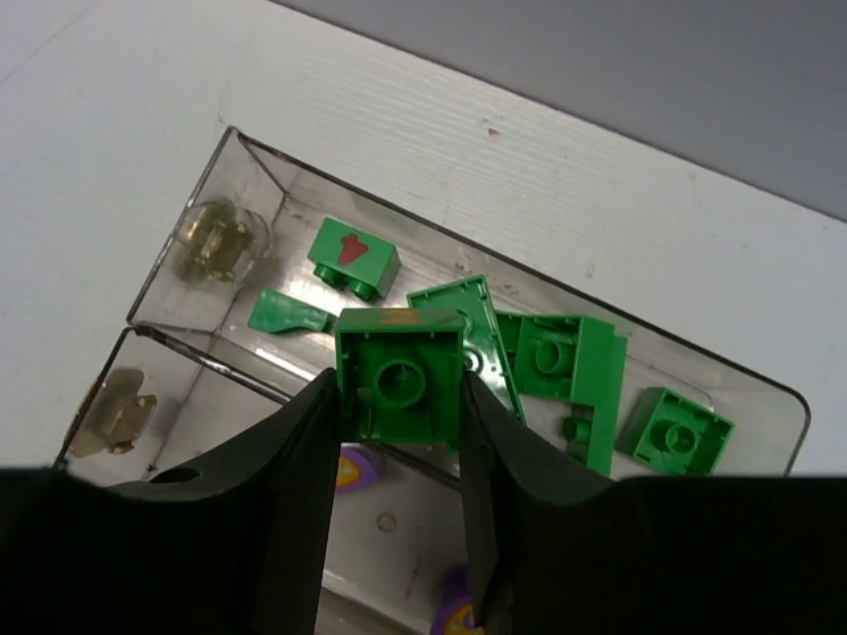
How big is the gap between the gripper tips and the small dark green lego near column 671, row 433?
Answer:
13.3cm
